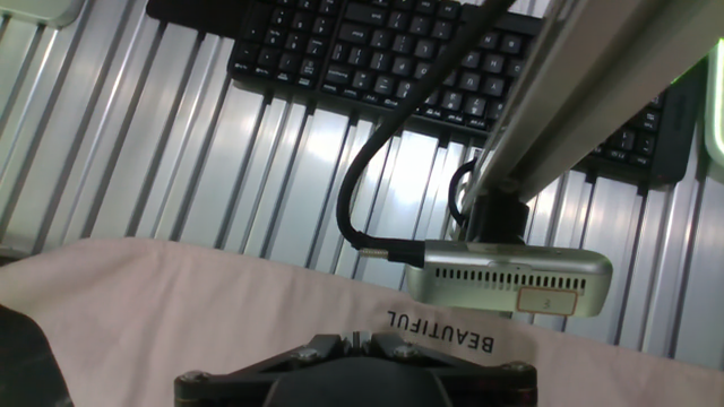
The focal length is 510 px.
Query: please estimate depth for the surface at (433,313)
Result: I'd estimate 0.397 m.
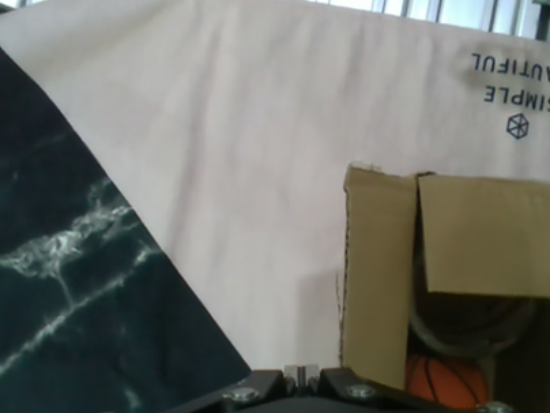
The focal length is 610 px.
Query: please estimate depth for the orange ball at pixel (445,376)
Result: I'd estimate 0.370 m.
